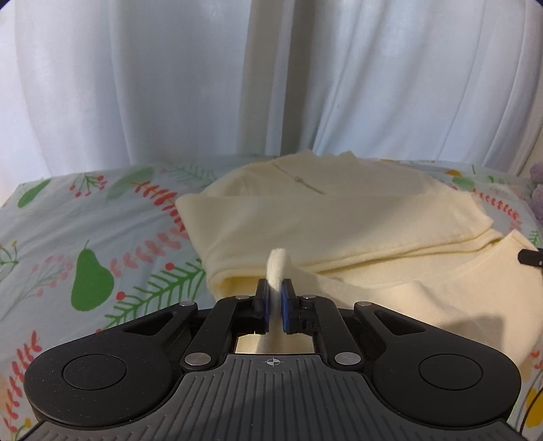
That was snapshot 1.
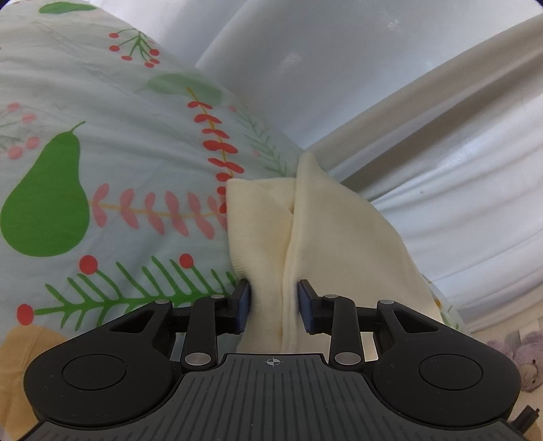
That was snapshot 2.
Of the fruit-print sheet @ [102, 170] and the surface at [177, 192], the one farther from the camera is the surface at [177, 192].
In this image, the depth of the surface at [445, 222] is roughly 401 millimetres.
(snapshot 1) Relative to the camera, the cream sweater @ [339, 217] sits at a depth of 305 millimetres.
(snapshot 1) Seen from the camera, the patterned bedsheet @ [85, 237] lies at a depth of 254 millimetres.
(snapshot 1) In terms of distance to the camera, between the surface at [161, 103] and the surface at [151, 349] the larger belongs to the surface at [161, 103].
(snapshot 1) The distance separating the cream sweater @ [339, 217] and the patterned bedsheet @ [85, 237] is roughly 322 millimetres.
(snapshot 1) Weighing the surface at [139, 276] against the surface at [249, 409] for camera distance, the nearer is the surface at [249, 409].
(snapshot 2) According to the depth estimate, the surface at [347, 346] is 66 millimetres from the camera.
